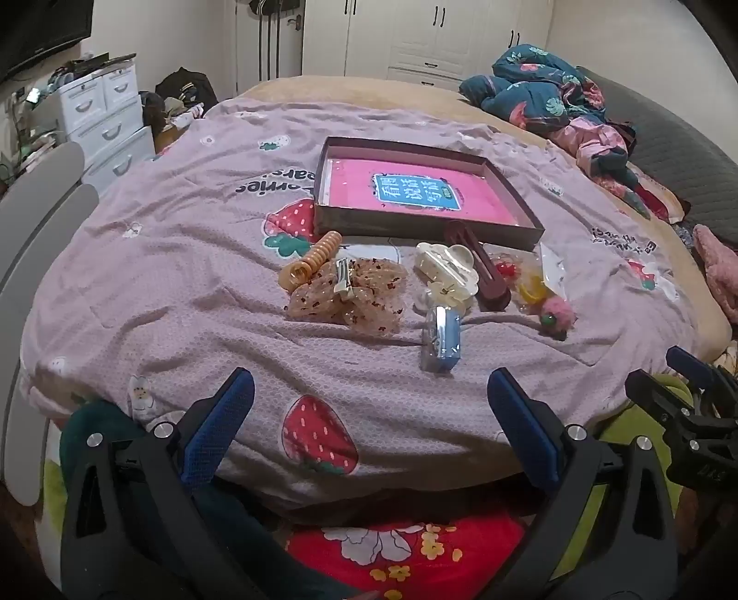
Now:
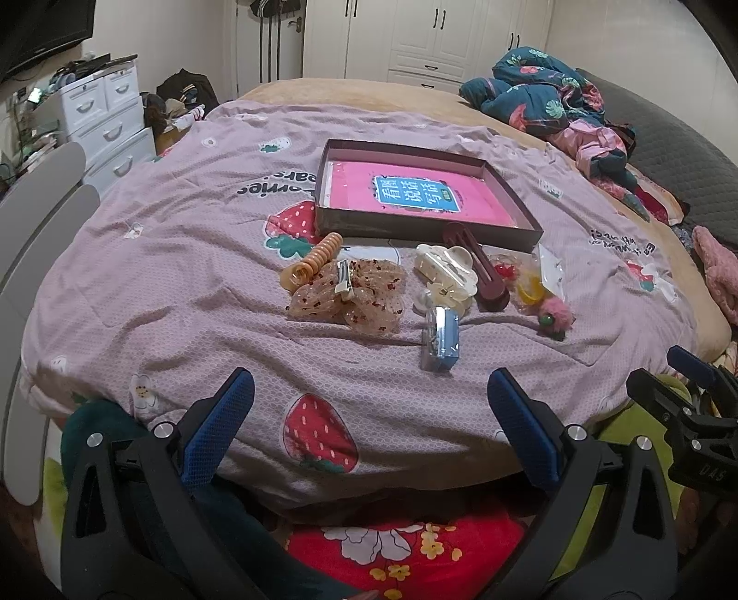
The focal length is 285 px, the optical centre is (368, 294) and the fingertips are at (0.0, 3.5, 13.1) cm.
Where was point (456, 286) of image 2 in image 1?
[457, 285]
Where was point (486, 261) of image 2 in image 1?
[487, 259]
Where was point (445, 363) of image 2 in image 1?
[446, 364]
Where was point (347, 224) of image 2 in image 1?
[347, 222]
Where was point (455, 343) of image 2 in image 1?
[456, 344]
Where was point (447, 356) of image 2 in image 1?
[447, 357]
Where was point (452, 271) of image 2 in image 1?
[453, 270]
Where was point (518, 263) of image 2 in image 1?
[519, 261]
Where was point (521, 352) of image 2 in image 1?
[522, 352]
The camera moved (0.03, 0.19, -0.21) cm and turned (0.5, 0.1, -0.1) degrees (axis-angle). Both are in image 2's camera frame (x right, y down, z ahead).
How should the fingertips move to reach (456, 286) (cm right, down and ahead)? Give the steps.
Same point in image 1: (457, 285)
Lens distortion: small
With the camera's turn undone = (457, 285) rotated by (-0.5, -0.1, 0.1) degrees = (456, 288)
Disparity in y = 288 - 286 = 2 px, too small to triangulate
Depth by eye: about 25.5 cm
Right of the camera: about 8.2 cm
Down from the camera: about -0.7 cm
Offset = (right, down, depth) - fingertips = (8.2, -0.7, 25.5) - (0.0, 3.5, 13.1) = (8.2, -4.2, 12.4) cm
Between the fingers? no
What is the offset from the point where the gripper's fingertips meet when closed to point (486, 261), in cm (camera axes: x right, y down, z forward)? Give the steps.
Same point in image 1: (487, 259)
Lens distortion: small
With the camera's turn undone = (487, 259) rotated by (-0.5, -0.1, 0.1) degrees = (486, 262)
Disparity in y = 262 - 261 = 1 px, too small to triangulate
Depth by eye: about 28.0 cm
Right of the camera: about 12.4 cm
Down from the camera: about -3.5 cm
Offset = (right, down, depth) - fingertips = (12.4, -3.5, 28.0) - (0.0, 3.5, 13.1) = (12.4, -7.0, 14.9) cm
Between the fingers? no
